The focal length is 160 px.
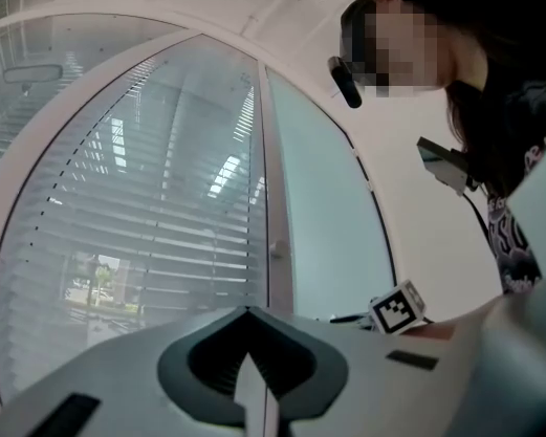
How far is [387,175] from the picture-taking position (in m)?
1.222

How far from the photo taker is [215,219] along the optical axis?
25.2 cm

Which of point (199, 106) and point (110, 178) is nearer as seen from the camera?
point (110, 178)

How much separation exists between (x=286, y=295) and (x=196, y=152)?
12.23 inches

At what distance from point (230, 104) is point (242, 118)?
0.064 metres

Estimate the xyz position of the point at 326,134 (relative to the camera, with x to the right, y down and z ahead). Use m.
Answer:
(0.350, -0.536, 0.952)

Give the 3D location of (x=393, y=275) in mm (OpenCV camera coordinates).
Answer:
(725, 319, 807)

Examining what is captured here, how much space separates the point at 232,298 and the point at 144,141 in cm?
31.0

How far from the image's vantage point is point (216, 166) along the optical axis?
0.292m

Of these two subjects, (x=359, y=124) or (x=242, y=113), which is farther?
(x=359, y=124)

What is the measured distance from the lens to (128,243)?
0.510 ft

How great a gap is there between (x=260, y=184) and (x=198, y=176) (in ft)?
0.411

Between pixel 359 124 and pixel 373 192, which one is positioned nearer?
pixel 373 192

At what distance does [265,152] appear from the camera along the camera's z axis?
14.36 inches

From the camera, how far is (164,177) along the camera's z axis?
0.716 ft

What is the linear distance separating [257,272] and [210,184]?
177 mm

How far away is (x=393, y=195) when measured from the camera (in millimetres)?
1147

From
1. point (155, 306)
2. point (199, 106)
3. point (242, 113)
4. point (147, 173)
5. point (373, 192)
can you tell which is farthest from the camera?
point (373, 192)

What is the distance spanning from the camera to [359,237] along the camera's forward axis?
677 mm

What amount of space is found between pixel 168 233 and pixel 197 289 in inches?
3.66

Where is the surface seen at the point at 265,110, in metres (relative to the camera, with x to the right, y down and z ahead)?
(-0.015, -0.351, 0.464)

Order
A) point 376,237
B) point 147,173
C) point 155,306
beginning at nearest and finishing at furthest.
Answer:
1. point 155,306
2. point 147,173
3. point 376,237

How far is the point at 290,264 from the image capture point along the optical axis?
0.273m
